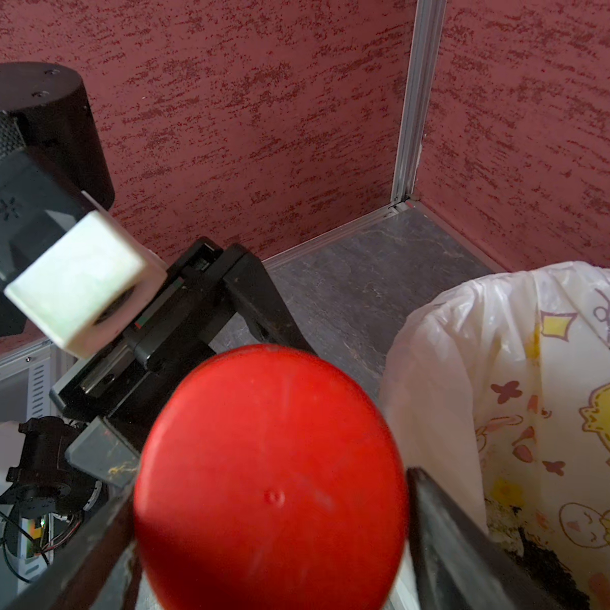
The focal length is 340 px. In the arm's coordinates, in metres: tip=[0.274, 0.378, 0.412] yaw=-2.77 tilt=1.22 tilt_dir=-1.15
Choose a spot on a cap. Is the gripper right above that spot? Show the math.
Cap: at (270, 491)
Where the gripper would land: (276, 494)
Gap right in the image ≈ 0.001 m
Gap up in the image ≈ -0.006 m
Image right, in the arm's axes = (cos(yaw), sin(yaw)) = (cos(-2.77), sin(-2.77)) = (-0.932, -0.363)
Image up, in the arm's axes = (-sin(yaw), cos(yaw)) = (0.363, -0.932)
Move = gap right * image right + gap up * image up = 0.001 * (-0.932, -0.363) + (-0.006) * (0.363, -0.932) = (-0.003, 0.005) m
Target = tip + move = (0.274, 0.378) + (-0.003, 0.005) = (0.271, 0.383) m
Length of the move = sqrt((-0.003)^2 + 0.005^2) = 0.006 m
Lined up (within 0.02 m)? 0.006 < 0.02, so yes
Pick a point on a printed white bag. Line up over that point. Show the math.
Printed white bag: at (585, 423)
Where the gripper would land: (276, 494)
Gap right in the image ≈ 0.209 m
Gap up in the image ≈ 0.085 m
Image right, in the arm's axes = (cos(yaw), sin(yaw)) = (cos(-2.77), sin(-2.77)) = (-0.932, -0.363)
Image up, in the arm's axes = (-sin(yaw), cos(yaw)) = (0.363, -0.932)
Move = gap right * image right + gap up * image up = 0.209 * (-0.932, -0.363) + 0.085 * (0.363, -0.932) = (-0.164, -0.155) m
Target = tip + move = (0.274, 0.378) + (-0.164, -0.155) = (0.110, 0.223) m
Length of the move = sqrt((-0.164)^2 + (-0.155)^2) = 0.226 m
Lined up before the move (within 0.02 m)? 0.226 >= 0.02, so no
